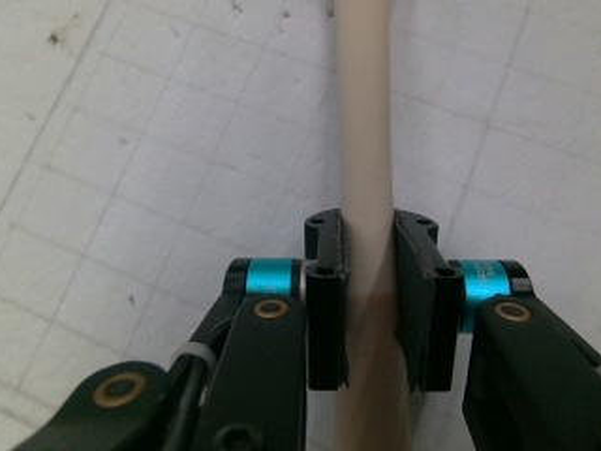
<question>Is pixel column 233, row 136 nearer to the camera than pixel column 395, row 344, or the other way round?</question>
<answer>Of pixel column 395, row 344 and pixel column 233, row 136, the shallower in depth is pixel column 395, row 344.</answer>
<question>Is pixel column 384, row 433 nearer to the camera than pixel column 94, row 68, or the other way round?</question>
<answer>Of pixel column 94, row 68 and pixel column 384, row 433, the shallower in depth is pixel column 384, row 433.</answer>
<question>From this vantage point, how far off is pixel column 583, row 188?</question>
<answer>The z-distance from the camera to pixel column 583, row 188 is 10.9 centimetres.</answer>
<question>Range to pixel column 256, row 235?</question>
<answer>The photo places pixel column 256, row 235 at a depth of 11.9 centimetres.</answer>
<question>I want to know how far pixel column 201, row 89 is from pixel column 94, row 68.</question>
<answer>The straight-line distance between pixel column 201, row 89 and pixel column 94, row 68 is 3.7 centimetres.</answer>
